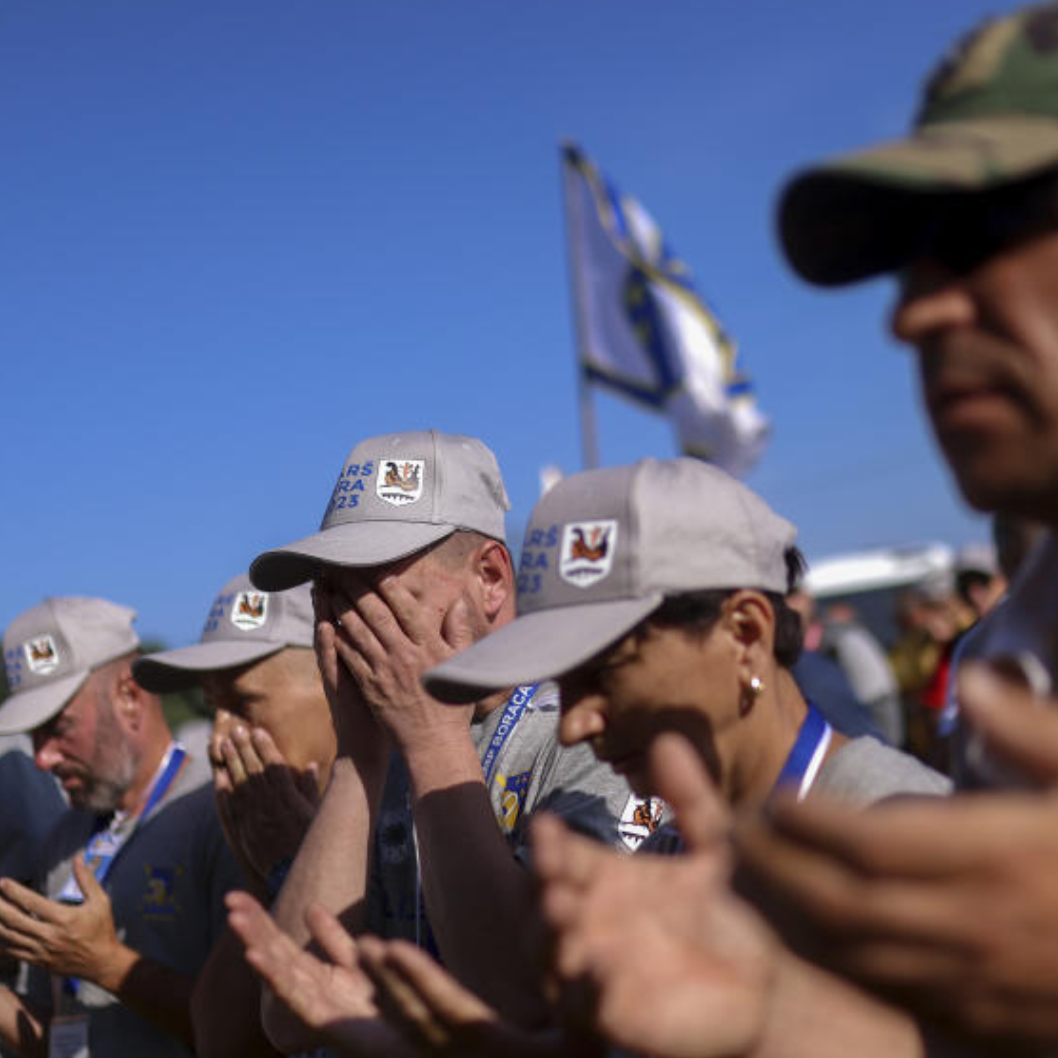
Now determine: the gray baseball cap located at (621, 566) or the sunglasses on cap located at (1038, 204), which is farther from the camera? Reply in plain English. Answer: The gray baseball cap lies farther out.
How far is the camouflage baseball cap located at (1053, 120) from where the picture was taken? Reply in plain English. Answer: It's 954mm away.
